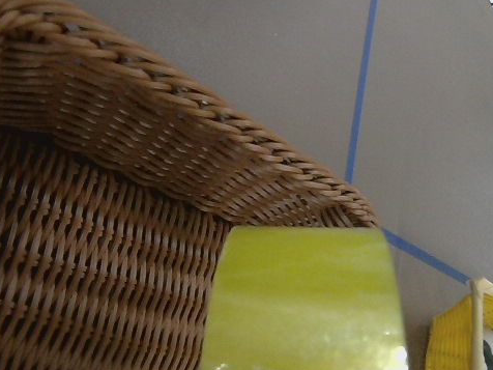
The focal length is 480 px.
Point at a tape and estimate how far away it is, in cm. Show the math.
Position in the image: (306, 311)
Opposite edges: (209, 308), (399, 308)
Size in the image = 399 - 209 = 190 px
Physical size ≈ 4.8 cm
Distance from the camera = focal length × physical size / size in the image = 480 × 4.8 / 190 = 12.1 cm
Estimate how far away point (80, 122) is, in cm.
19.8
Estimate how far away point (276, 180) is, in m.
0.240
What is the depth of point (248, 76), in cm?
31.8
